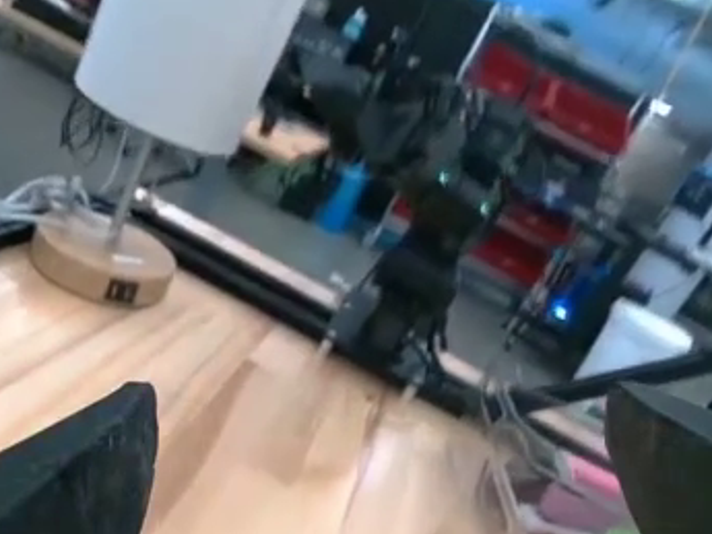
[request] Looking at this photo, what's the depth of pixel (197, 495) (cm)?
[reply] 44.6cm
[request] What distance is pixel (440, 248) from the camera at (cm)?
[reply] 72.0cm
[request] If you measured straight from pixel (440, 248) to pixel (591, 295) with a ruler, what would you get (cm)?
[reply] 407.8cm
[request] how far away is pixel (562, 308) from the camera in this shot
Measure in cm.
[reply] 455.5cm
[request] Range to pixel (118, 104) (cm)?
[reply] 56.2cm
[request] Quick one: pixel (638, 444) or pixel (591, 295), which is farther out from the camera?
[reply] pixel (591, 295)
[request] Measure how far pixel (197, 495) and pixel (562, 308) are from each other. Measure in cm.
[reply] 437.5cm
